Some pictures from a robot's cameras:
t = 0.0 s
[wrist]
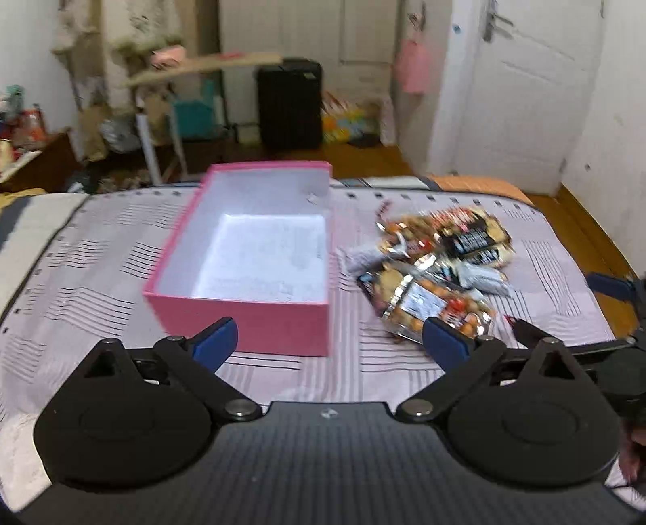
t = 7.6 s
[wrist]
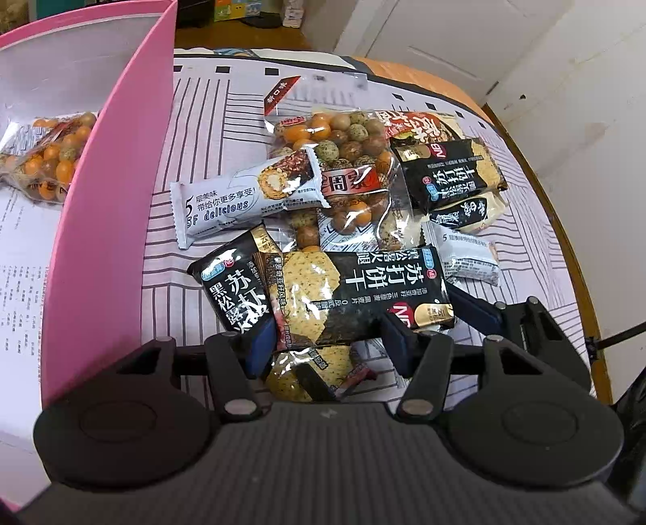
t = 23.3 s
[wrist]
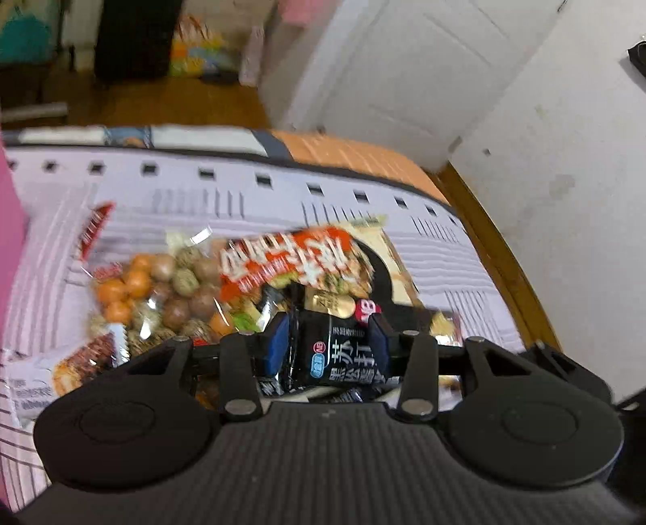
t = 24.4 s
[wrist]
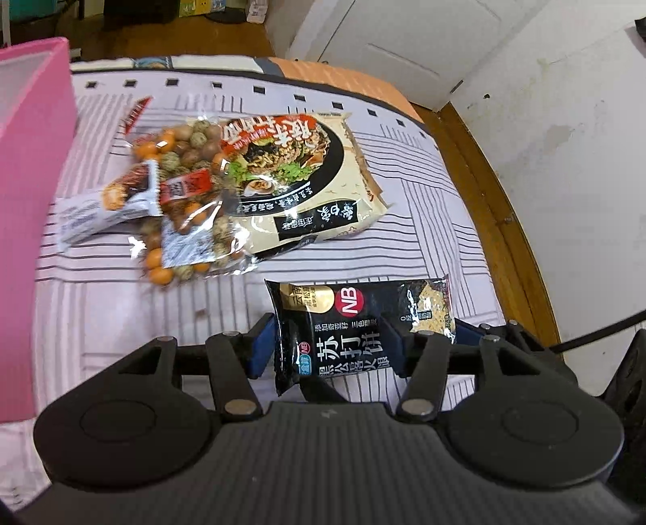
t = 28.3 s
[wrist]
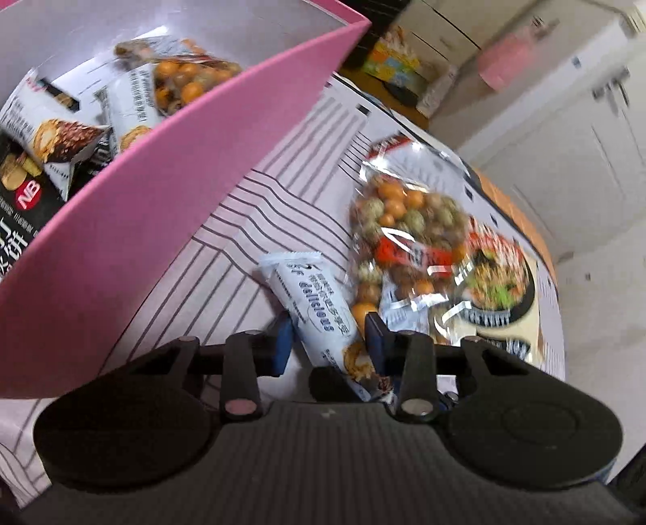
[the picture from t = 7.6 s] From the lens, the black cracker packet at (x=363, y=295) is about 16.2 centimetres away.
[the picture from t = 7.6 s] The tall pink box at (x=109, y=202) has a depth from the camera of 9.4 centimetres.
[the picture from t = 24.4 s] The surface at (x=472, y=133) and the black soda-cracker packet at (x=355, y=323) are 163.4 centimetres apart.
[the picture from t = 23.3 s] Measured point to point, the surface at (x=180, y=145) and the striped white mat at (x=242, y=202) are 10.6 centimetres apart.
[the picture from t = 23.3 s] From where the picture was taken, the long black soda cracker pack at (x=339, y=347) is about 14.6 centimetres away.
